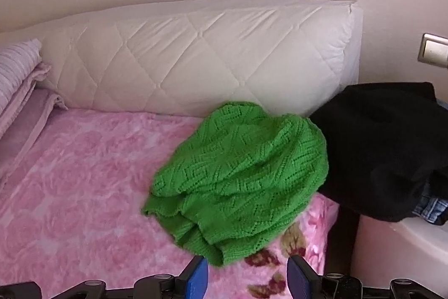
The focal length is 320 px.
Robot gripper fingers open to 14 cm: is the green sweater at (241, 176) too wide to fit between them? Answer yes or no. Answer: yes
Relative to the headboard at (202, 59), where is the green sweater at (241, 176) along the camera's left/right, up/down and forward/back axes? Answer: 8.9 cm right / 28.3 cm down / 10.7 cm back
